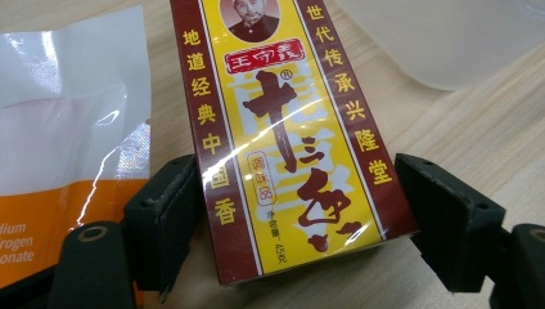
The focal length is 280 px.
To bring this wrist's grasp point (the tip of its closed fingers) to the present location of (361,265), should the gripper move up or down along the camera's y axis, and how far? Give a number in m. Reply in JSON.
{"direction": "down", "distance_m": 0.032}

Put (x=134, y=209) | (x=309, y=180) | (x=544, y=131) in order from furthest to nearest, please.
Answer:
(x=544, y=131) > (x=309, y=180) > (x=134, y=209)

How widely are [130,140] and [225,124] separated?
3.3 centimetres

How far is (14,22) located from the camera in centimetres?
14.0

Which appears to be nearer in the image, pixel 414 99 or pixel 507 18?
pixel 507 18

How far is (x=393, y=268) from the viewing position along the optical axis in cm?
9.9

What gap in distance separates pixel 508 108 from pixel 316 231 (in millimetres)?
105

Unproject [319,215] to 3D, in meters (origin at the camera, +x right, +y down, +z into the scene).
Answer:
(0.014, 0.018, 0.084)

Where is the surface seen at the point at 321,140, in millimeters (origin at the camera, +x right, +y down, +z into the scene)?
(16, -5, 92)

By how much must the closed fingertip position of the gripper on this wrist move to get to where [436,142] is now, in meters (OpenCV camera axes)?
(0.058, -0.013, 0.002)

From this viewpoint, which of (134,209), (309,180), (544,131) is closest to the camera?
(134,209)

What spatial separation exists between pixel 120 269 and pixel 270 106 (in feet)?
0.212

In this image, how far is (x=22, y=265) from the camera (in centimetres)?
8.3

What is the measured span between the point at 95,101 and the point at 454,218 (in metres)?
0.118

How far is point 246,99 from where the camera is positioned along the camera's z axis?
0.318 ft

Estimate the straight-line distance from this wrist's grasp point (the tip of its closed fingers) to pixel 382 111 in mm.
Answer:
46

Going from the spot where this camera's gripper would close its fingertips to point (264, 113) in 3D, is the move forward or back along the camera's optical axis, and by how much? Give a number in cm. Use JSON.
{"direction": "back", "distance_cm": 1.9}

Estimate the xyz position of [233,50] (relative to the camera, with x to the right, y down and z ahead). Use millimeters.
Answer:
(-15, -38, 103)

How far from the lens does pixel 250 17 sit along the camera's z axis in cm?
10.8

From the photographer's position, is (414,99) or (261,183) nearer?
(261,183)

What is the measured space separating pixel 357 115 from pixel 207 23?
0.219ft

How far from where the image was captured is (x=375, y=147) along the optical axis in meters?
0.090

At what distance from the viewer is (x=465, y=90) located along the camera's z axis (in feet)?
0.403

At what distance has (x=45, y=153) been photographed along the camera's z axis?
0.319ft

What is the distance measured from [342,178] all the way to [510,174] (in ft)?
0.250

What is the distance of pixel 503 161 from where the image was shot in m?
0.112
